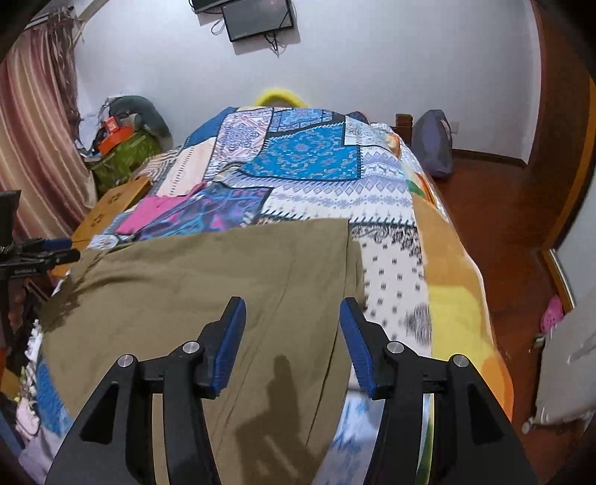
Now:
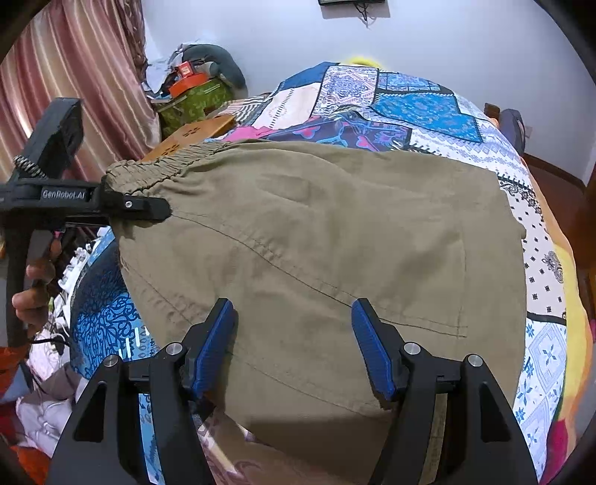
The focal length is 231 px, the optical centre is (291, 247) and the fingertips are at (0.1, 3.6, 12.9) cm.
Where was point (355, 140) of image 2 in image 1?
[210, 220]
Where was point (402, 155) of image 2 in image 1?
[240, 233]
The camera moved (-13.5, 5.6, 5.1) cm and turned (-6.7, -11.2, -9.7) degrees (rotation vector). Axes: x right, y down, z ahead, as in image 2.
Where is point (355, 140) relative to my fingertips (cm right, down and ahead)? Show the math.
In image 1: (210, 220)
Lens distortion: too large to triangulate
Depth ≈ 29.4 cm
Right of the camera ≈ 9.1 cm
Down from the camera ≈ -15.2 cm
Offset = (right, down, depth) - fingertips = (9.1, -15.2, 29.4) - (0.1, 3.6, 12.9) = (9.0, -18.8, 16.5) cm
Between the fingers? no
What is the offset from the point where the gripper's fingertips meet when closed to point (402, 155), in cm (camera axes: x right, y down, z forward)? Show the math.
In image 1: (240, 233)
Lens distortion: too large to triangulate
Depth ≈ 23.7 cm
Right of the camera ≈ 13.2 cm
Down from the camera ≈ -11.0 cm
Offset = (right, down, depth) - fingertips = (13.2, -11.0, 23.7) - (0.1, 3.6, 12.9) = (13.1, -14.6, 10.8) cm
Between the fingers? no
